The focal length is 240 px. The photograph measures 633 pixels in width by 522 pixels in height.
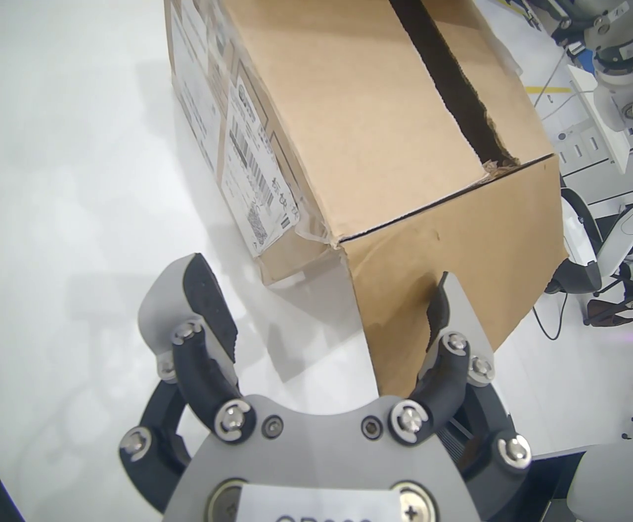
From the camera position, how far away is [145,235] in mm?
203

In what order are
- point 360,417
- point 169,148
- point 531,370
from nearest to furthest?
1. point 360,417
2. point 169,148
3. point 531,370

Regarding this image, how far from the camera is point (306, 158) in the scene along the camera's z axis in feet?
0.319

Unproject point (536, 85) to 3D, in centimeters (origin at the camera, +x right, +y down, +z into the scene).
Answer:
(260.7, -214.6, 258.1)

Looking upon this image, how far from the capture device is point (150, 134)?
21.8 cm

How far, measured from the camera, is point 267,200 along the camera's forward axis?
139 mm

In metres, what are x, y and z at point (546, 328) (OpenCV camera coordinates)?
(0.503, 0.151, 0.498)

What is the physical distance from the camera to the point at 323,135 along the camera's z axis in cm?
10.2

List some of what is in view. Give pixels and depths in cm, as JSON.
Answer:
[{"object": "white shipping label", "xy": [247, 184], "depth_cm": 15.8}]

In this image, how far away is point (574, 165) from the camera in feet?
6.684

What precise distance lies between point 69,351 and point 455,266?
0.277 meters

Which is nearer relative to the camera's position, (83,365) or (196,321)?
(196,321)

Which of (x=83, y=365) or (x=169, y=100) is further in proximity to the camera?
(x=169, y=100)

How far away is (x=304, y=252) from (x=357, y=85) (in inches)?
3.46

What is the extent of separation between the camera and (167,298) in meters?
0.089

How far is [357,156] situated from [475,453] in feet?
0.380

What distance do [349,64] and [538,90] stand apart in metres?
4.092

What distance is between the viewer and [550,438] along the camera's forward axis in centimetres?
43.4
